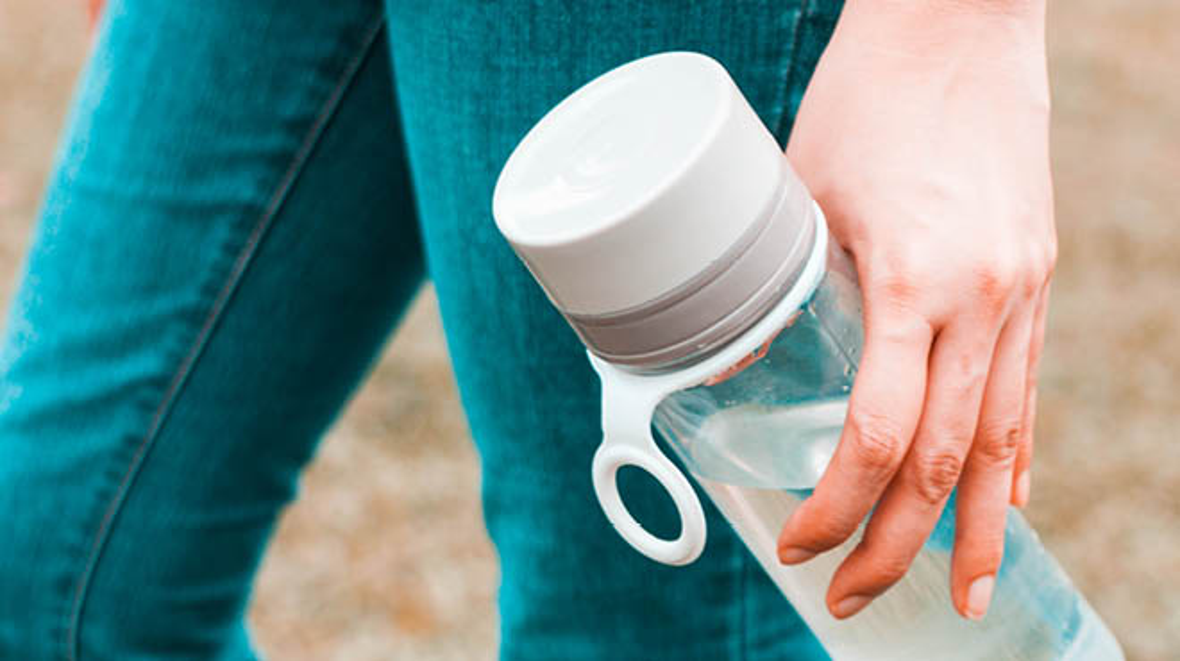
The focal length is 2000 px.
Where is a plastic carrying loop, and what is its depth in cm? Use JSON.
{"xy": [640, 408], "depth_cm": 46.9}
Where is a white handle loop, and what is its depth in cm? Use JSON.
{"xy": [665, 479], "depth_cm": 46.7}
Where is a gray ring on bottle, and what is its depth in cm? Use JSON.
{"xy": [712, 293], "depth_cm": 45.0}
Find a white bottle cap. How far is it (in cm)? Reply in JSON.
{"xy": [657, 209], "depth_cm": 43.8}
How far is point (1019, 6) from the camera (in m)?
0.467
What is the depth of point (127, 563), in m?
0.620
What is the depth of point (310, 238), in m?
0.623
